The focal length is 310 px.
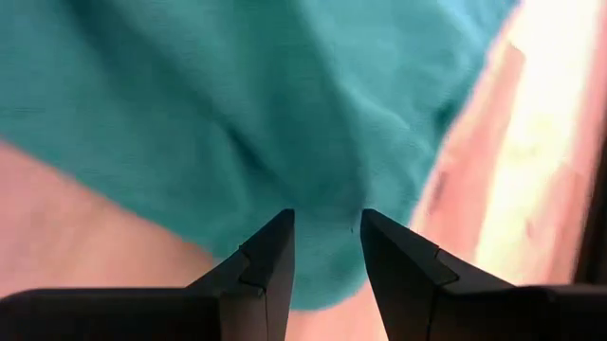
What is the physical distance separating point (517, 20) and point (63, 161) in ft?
0.87

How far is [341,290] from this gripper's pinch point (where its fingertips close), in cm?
4.5

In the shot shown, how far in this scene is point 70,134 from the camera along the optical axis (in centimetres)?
10.4

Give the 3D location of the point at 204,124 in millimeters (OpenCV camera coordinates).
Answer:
(-37, -18, 118)

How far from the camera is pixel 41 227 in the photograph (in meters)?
0.10

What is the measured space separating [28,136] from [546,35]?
0.30 m

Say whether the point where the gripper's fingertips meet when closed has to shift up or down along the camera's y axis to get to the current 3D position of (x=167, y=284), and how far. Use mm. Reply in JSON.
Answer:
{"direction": "down", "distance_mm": 24}

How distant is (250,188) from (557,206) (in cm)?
22.3

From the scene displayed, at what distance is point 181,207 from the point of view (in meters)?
0.12

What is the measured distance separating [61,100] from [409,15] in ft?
0.49

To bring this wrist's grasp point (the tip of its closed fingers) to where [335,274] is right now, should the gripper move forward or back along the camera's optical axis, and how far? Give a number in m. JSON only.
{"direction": "forward", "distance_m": 0.026}

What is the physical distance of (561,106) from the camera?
22.1 cm

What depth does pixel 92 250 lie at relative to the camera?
10.6 centimetres

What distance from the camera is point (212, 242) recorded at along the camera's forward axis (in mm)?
121

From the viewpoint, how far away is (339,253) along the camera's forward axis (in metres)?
0.14

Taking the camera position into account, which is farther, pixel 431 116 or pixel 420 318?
pixel 431 116

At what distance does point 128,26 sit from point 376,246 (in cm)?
10.9

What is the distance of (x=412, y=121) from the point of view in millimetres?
151

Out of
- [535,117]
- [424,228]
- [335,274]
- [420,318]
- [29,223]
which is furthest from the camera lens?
[535,117]

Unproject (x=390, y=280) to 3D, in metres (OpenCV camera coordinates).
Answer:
(0.023, 0.029, 0.080)

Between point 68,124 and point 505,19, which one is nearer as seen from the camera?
point 68,124

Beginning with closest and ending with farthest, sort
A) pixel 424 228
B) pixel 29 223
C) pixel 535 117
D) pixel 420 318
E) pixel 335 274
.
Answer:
pixel 420 318, pixel 29 223, pixel 335 274, pixel 424 228, pixel 535 117

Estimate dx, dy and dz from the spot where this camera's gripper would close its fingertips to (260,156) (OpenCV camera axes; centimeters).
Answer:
(-2.7, -2.4, 1.6)

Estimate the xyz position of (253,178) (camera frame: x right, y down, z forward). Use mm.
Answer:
(-19, 3, 125)

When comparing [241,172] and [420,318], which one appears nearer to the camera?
[420,318]

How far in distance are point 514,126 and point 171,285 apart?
219 mm

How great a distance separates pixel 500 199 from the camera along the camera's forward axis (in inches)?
7.59
